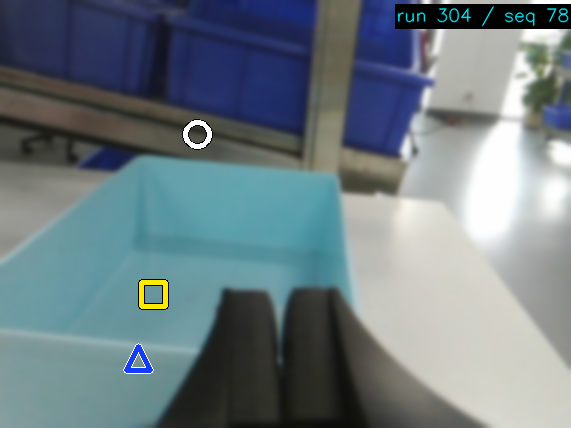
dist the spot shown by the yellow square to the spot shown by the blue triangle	0.214 m
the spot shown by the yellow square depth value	0.439 m
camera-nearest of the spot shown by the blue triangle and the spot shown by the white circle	the spot shown by the blue triangle
